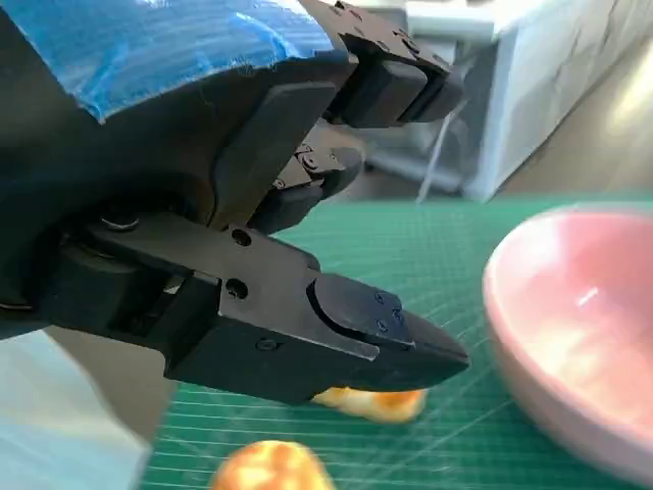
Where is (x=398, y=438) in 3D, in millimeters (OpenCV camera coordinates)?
(52, 135, 283)

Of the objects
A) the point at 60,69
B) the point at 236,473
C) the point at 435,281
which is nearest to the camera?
the point at 60,69

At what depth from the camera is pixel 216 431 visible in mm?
297

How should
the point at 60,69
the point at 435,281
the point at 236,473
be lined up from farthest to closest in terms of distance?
the point at 435,281, the point at 236,473, the point at 60,69

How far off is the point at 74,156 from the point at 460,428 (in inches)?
11.90

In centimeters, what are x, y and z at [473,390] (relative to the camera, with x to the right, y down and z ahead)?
(11.4, 11.0, 30.6)

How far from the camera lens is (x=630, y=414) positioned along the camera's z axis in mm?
266

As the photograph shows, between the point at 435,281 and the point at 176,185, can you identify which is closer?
the point at 176,185

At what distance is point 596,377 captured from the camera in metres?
0.287

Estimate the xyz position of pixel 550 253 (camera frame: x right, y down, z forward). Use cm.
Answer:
(17.3, 0.5, 30.5)

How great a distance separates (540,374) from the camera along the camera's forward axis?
209 millimetres

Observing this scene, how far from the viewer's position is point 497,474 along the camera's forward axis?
260 mm

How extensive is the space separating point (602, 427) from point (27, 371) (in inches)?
18.31

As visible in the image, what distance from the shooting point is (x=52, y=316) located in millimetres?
63

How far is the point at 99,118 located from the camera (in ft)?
0.164

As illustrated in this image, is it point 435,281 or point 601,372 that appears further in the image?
point 435,281

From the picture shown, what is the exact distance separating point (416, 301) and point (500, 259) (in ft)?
0.403

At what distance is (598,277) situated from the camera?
314 mm

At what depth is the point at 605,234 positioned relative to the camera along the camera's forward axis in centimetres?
30.7

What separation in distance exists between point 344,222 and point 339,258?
0.218ft

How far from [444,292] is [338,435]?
0.172m

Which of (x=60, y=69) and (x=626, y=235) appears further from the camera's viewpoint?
(x=626, y=235)

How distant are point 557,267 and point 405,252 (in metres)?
0.157
